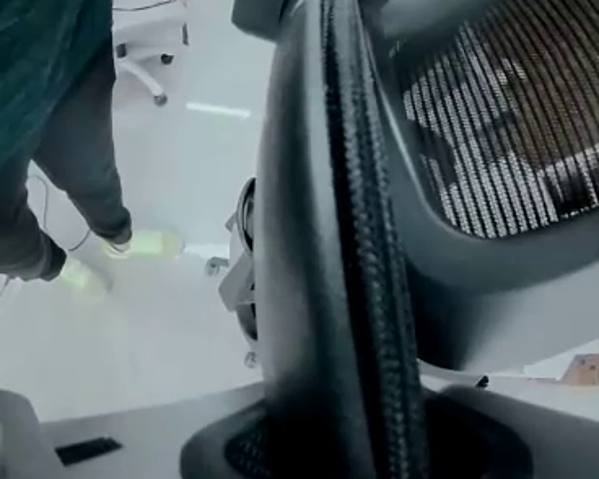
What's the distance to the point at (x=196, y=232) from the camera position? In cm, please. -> About 109.3 cm
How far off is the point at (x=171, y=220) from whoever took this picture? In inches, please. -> About 41.6 in
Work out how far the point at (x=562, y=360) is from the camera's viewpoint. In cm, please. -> About 57.1 cm
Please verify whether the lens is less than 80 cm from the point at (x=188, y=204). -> No
